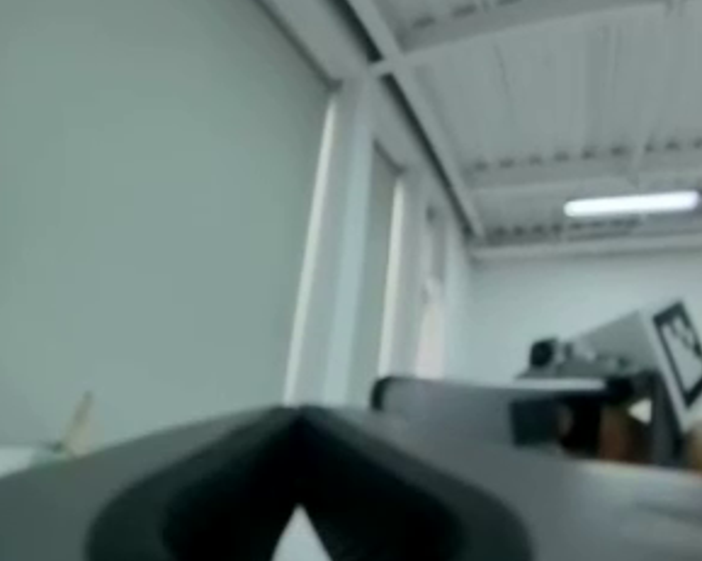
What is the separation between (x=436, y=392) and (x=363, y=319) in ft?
6.651

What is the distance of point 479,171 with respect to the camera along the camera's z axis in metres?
3.204

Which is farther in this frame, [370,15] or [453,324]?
[453,324]

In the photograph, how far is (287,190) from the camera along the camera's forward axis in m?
1.497

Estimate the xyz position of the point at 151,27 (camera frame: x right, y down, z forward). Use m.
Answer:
(-0.589, -0.761, 0.839)

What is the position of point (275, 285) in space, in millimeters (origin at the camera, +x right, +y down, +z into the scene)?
(-295, 23, 1428)

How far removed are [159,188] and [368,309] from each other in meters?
1.524

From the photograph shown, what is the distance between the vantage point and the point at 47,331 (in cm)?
65.6

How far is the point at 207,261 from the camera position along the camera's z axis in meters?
1.107

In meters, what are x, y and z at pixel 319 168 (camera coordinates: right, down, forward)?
(-0.148, -0.547, 1.731)

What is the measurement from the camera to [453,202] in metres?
3.661

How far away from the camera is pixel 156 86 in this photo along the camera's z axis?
886 mm

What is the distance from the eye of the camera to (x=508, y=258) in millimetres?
4561

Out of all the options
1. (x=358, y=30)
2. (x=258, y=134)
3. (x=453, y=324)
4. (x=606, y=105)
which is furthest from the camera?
(x=453, y=324)

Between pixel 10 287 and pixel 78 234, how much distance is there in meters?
0.204

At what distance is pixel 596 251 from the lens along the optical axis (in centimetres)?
419.0

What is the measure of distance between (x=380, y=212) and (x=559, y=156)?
5.811 ft

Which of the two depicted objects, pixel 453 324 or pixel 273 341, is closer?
pixel 273 341

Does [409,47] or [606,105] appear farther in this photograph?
[606,105]

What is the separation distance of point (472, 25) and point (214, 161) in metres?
1.522

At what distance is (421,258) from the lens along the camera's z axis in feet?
8.414

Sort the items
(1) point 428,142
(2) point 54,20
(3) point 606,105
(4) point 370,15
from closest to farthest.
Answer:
(2) point 54,20
(4) point 370,15
(3) point 606,105
(1) point 428,142

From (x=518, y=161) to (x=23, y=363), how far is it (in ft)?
11.423
